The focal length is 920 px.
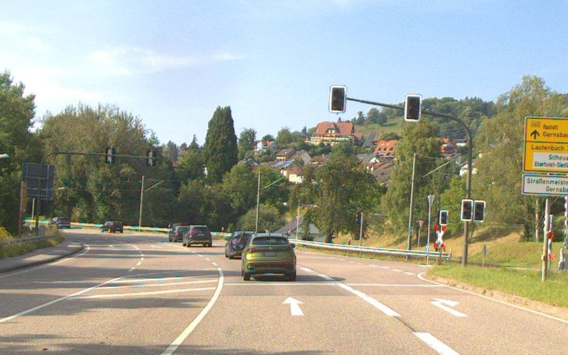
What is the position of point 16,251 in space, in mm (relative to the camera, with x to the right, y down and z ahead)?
(-12628, 3344, 44497)

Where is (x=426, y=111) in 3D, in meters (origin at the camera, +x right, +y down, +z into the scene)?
(5.52, -2.44, 35.72)

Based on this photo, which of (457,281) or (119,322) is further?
(457,281)

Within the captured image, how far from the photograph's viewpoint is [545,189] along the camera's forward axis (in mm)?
25878

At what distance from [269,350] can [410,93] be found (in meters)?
24.6

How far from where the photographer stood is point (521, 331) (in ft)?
47.8

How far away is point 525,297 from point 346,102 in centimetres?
1588

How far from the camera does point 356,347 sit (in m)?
12.4

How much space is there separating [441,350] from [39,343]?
5439 millimetres

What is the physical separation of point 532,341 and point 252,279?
16940 millimetres

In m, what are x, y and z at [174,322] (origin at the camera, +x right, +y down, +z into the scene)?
(-1.85, 2.34, 15.67)

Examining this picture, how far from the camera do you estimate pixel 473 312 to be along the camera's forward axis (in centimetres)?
1799

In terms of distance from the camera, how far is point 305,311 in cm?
1779

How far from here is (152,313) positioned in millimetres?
17422

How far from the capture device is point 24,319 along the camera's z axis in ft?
53.0

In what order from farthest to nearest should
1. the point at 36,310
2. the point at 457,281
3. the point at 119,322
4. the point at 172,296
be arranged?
the point at 457,281, the point at 172,296, the point at 36,310, the point at 119,322

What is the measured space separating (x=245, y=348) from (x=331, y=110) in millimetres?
23795

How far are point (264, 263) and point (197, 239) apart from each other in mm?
42884

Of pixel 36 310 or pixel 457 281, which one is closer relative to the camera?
pixel 36 310

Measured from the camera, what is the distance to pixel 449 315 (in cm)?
1737

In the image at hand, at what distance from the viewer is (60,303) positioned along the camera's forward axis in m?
19.6

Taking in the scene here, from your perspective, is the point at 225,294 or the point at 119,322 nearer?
the point at 119,322

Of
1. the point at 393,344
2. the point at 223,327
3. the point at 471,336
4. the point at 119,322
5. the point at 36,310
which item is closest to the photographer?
the point at 393,344
